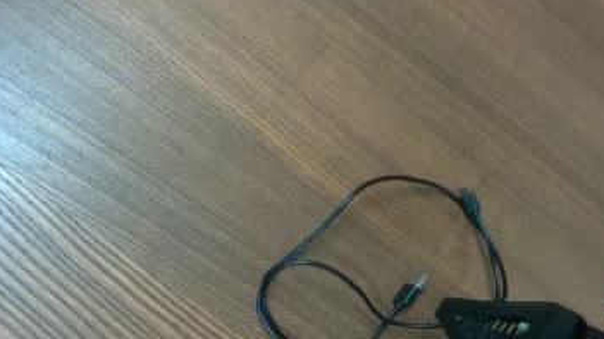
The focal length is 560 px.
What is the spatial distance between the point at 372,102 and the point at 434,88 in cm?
6.0

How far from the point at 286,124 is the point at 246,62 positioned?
0.05 m

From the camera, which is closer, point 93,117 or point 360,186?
point 93,117

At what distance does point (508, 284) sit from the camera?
442mm

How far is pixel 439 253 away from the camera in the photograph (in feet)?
1.41

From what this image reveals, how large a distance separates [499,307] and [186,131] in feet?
0.76

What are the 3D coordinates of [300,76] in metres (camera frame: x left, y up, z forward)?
(0.001, 0.070, 0.429)

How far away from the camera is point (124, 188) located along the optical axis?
1.202 ft

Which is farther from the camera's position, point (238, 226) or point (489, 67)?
point (489, 67)

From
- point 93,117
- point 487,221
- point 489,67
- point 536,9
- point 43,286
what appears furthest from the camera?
point 536,9

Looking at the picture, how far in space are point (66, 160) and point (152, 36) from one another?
10.7 centimetres

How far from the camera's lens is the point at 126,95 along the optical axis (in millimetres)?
383

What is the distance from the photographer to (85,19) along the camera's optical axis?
0.39 m

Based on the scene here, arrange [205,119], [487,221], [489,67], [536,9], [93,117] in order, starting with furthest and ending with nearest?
[536,9] → [489,67] → [487,221] → [205,119] → [93,117]

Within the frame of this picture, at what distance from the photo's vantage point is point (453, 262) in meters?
0.43

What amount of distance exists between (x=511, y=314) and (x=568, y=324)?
31mm

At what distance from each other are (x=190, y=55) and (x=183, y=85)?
0.076 feet

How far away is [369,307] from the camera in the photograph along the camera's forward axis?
0.40 m

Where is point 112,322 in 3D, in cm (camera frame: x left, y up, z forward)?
(11.9, -9.6, 34.3)

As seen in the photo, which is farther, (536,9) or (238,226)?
(536,9)

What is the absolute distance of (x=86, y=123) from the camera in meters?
0.37

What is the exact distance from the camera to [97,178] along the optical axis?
0.36m

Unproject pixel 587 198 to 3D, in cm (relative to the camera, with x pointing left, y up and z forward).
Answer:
(-25.1, -2.6, 48.9)
